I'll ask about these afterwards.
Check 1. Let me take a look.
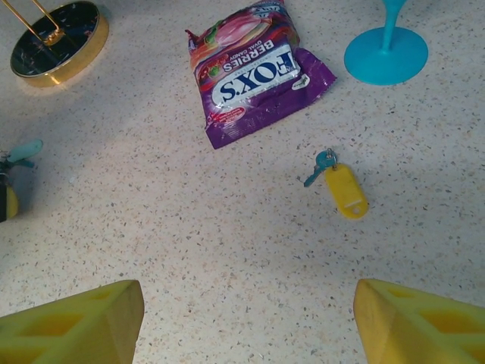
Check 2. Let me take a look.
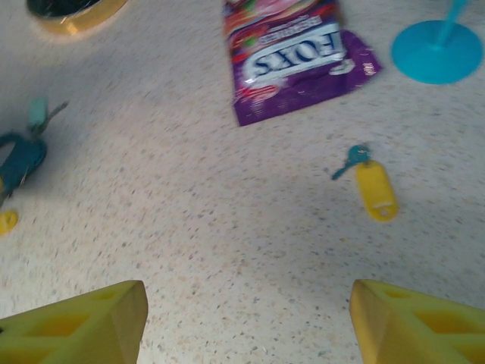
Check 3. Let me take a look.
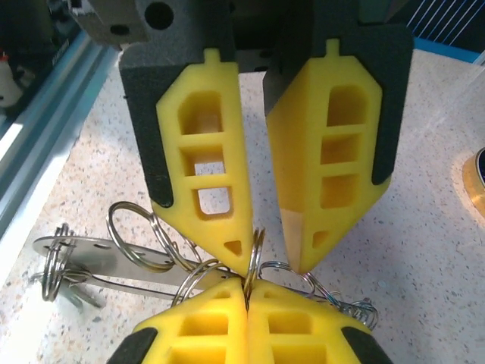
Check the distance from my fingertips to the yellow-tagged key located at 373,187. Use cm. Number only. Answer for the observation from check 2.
16.8
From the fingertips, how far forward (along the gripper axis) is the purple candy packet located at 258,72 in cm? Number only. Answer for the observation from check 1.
22.9
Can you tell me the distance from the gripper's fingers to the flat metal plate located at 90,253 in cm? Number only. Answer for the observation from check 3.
8.3
